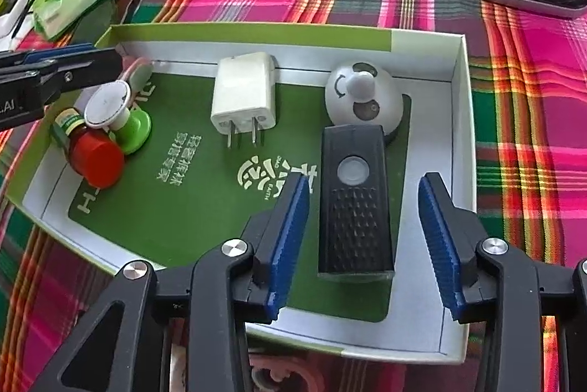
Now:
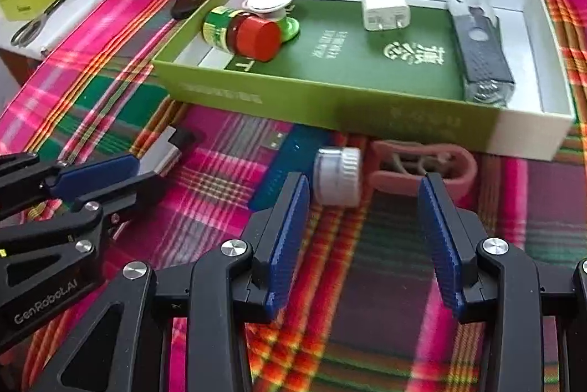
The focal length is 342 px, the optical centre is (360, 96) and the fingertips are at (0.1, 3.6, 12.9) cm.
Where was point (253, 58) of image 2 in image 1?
[96, 186]
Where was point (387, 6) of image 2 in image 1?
[242, 108]
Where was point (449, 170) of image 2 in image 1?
out of view
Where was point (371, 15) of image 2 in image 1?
[223, 119]
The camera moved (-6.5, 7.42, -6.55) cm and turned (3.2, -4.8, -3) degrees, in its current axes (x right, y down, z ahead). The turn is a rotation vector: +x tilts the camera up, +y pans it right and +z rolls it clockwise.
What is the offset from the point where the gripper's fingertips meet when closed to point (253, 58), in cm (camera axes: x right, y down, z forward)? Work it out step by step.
In image 1: (96, 186)
Lens distortion: too large to triangulate
Depth by eye ~ 21.9 cm
Right of the camera ~ -7.2 cm
Down from the camera ~ -2.5 cm
From the fingertips = (right, down, depth) - fingertips = (-7.2, -2.5, 21.9) - (0.1, 3.6, 12.9) = (-7.3, -6.1, 9.0) cm
Between the fingers? no
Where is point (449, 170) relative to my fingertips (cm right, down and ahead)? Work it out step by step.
In image 1: out of view, so can't triangulate
Depth by eye ~ 15.0 cm
Right of the camera ~ 4.1 cm
Down from the camera ~ 3.4 cm
From the fingertips = (right, down, depth) - fingertips = (4.1, 3.4, 15.0) - (0.1, 3.6, 12.9) = (4.0, -0.2, 2.1) cm
Between the fingers? no
